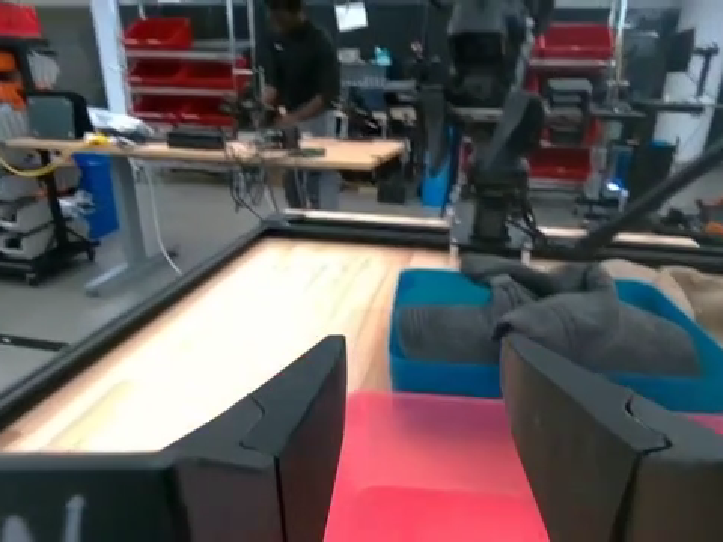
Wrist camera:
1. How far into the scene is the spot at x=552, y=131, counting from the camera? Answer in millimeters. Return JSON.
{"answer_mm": 432}
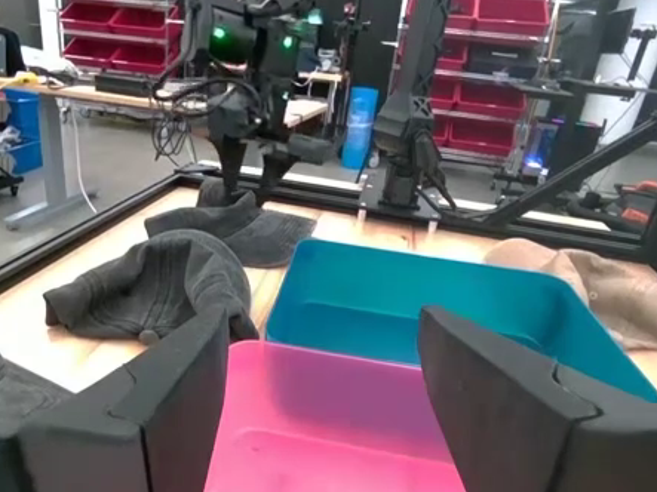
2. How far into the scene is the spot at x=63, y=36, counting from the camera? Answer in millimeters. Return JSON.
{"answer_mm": 4477}
